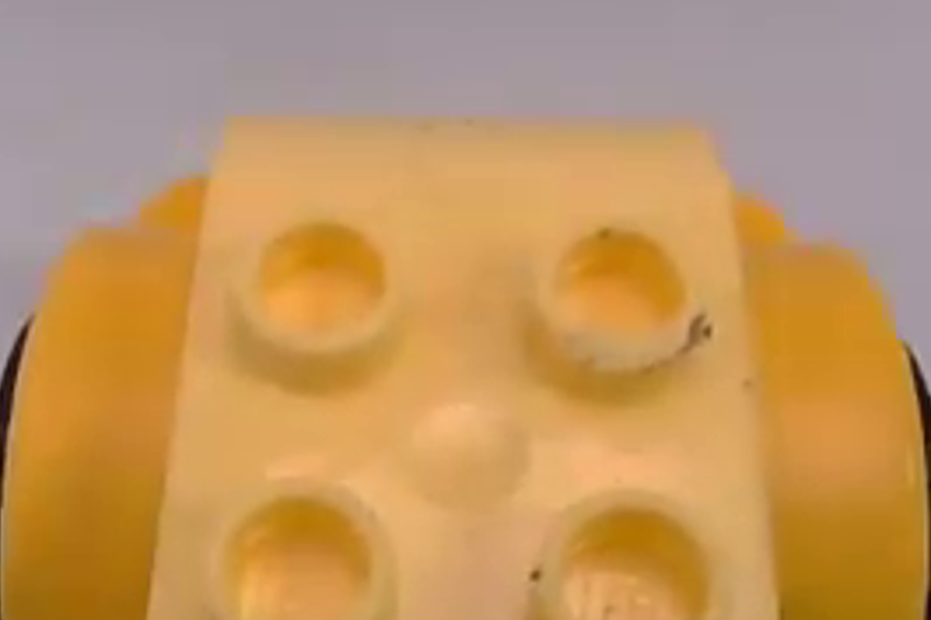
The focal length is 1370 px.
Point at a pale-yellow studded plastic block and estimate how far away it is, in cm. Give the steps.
Pixel: (467, 534)
Edge pixels: (175, 434), (756, 452)
Span in the image = √((756 − 175)² + (452 − 434)²) = 581 px
True span ≈ 3.1 cm
Depth = focal length × true span ÷ span in the image = 1370 × 3.1 ÷ 581 = 7.3 cm
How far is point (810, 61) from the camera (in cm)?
13.9
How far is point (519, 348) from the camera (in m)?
0.07
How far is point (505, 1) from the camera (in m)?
0.14
